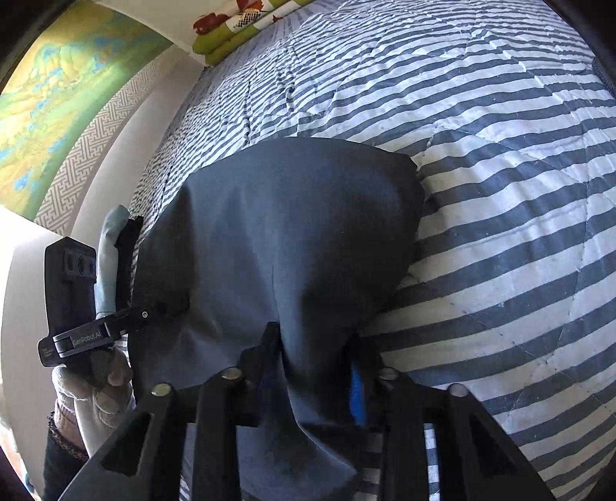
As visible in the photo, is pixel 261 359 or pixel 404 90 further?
pixel 404 90

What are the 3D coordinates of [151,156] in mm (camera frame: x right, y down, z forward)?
(-672, -469, 771)

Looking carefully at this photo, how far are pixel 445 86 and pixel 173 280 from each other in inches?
10.93

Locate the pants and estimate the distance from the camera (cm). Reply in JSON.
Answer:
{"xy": [292, 231], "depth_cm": 10.6}

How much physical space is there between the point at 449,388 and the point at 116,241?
581 millimetres

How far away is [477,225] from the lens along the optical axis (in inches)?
3.44

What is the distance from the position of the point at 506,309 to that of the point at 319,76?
0.26 meters

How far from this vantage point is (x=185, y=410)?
0.207ft

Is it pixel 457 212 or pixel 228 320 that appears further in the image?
pixel 228 320

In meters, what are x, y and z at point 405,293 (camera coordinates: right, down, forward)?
(0.045, 0.013, 0.105)

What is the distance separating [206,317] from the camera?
6.61 inches

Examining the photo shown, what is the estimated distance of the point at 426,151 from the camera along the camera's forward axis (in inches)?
4.37

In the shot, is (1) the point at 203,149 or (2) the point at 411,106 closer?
(2) the point at 411,106

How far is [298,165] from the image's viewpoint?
0.371 ft

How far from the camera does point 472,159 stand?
9.4 centimetres

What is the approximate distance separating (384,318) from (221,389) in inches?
3.08

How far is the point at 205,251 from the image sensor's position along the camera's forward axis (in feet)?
0.56

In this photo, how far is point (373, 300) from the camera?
10.4 centimetres
